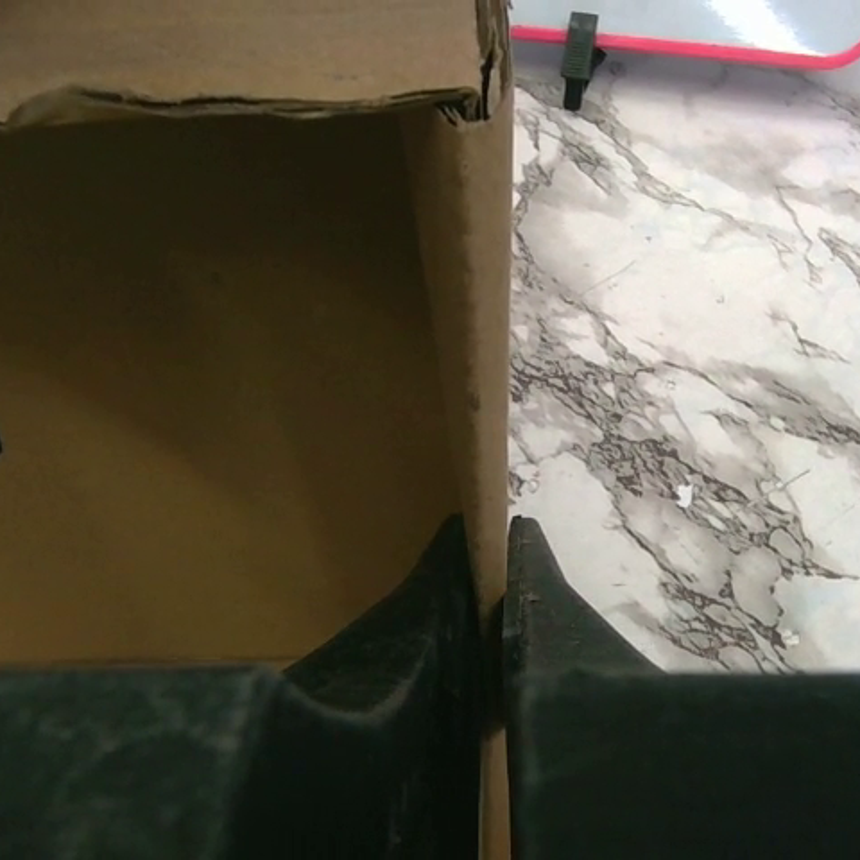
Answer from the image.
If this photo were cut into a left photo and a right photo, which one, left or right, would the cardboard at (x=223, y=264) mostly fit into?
left
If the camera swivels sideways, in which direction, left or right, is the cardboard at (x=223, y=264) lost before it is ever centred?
right
